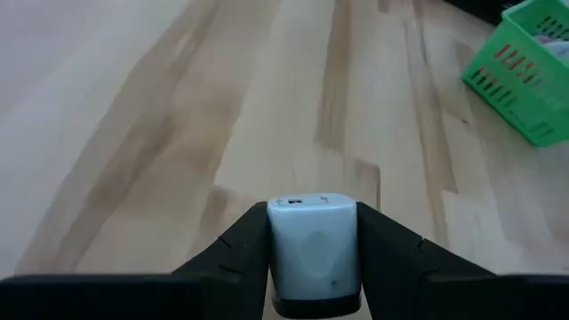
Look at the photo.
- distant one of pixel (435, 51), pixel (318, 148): pixel (435, 51)
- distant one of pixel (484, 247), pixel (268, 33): pixel (268, 33)
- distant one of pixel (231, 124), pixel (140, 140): pixel (231, 124)
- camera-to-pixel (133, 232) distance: 0.111 m
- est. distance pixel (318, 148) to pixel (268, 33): 0.096 m
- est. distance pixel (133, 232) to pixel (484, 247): 0.184 m
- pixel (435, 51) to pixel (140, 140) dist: 0.266 m
